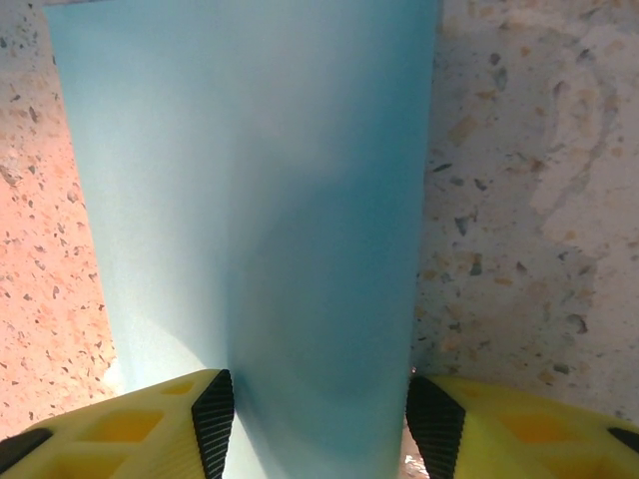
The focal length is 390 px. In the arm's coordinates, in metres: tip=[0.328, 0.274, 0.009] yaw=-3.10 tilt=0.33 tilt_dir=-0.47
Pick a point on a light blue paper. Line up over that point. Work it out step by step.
Light blue paper: pixel (250, 134)
Spot straight below the gripper: (328, 385)
Error right in the image ≈ -0.017 m
Error up in the image ≈ 0.059 m
Image right, in the arm's axes = (cos(yaw), sin(yaw)) = (cos(-3.10), sin(-3.10)) = (-0.999, -0.042)
Image up, in the arm's axes = (-sin(yaw), cos(yaw)) = (0.042, -0.999)
Move = error right × image right + error up × image up = -0.017 × (-0.999, -0.042) + 0.059 × (0.042, -0.999) = (0.019, -0.058) m
Target = tip + move = (0.328, 0.274) + (0.019, -0.058) = (0.347, 0.216) m
Distance to move = √(0.019² + (-0.058)²) = 0.061 m
Lined up already (within 0.02 m)? 0.061 ≥ 0.02, so no
